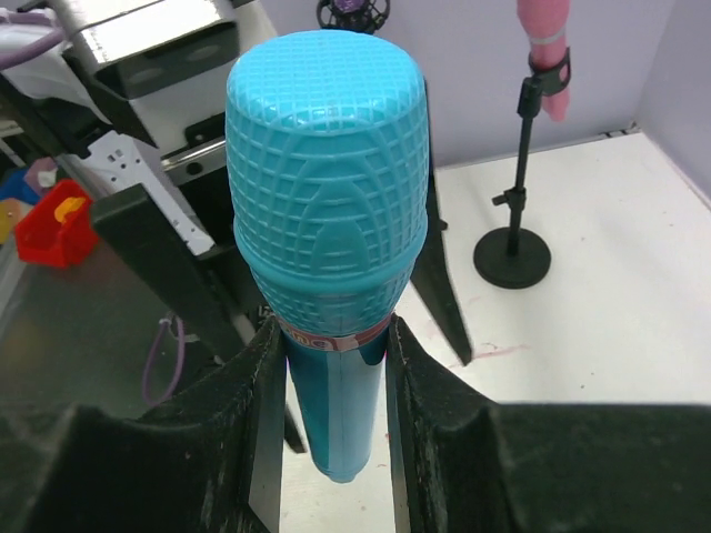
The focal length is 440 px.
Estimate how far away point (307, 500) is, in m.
0.53
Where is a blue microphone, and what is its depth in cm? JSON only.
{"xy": [327, 132], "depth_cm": 7.2}
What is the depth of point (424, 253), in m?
0.19
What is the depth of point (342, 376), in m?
0.13
